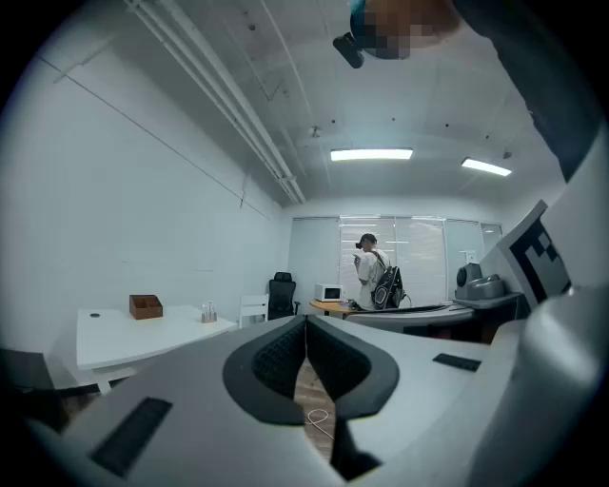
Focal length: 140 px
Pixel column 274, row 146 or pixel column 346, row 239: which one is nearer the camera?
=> Pixel column 274, row 146.
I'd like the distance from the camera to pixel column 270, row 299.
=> 2.52 metres.
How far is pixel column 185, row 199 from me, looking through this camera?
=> 1.15 metres.
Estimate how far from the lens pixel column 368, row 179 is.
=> 2.85 metres.
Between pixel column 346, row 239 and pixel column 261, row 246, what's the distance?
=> 1.63 metres.
